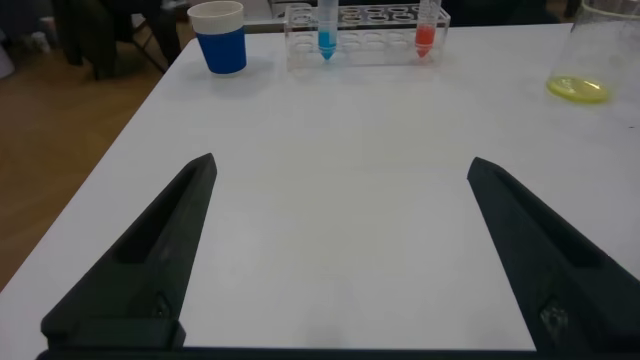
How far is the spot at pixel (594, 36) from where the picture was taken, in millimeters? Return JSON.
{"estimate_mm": 365}
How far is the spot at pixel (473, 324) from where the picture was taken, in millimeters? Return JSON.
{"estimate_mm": 220}
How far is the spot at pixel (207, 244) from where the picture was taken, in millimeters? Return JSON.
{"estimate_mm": 274}
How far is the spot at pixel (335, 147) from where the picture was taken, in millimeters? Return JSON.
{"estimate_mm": 363}
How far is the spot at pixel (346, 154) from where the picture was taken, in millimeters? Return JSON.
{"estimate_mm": 353}
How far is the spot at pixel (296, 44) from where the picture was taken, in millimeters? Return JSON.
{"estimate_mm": 510}
